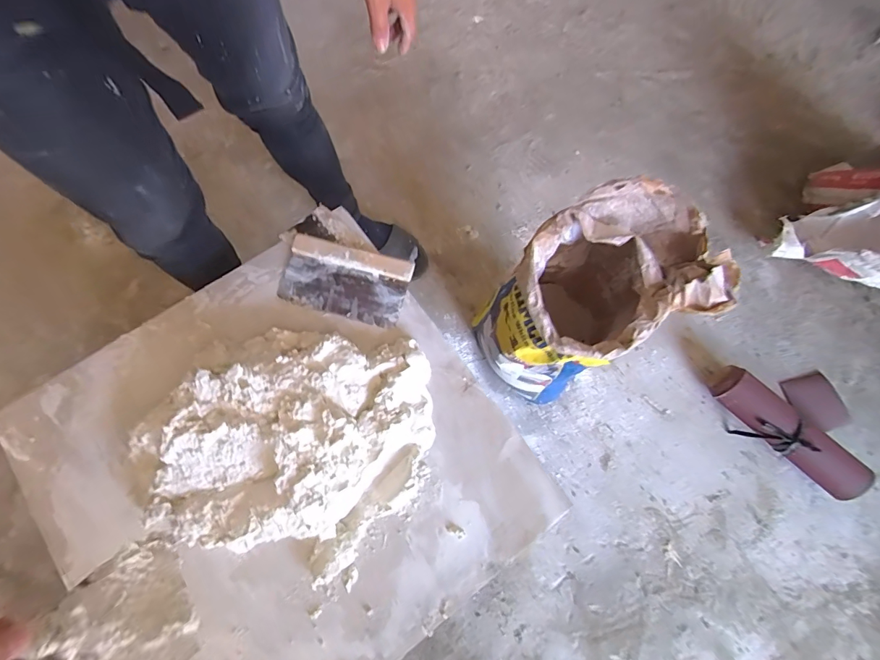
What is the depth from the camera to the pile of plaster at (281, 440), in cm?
56.3
